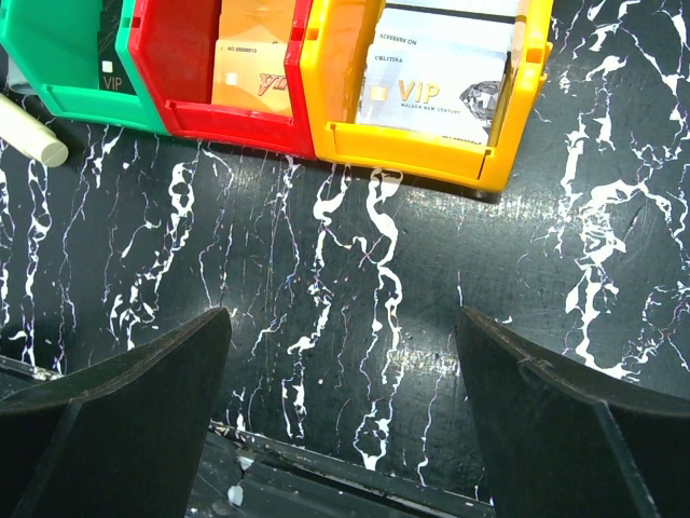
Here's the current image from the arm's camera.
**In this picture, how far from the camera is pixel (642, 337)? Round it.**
25 centimetres

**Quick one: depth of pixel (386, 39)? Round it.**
27 centimetres

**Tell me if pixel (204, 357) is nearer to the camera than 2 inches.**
no

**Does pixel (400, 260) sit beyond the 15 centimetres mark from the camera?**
yes

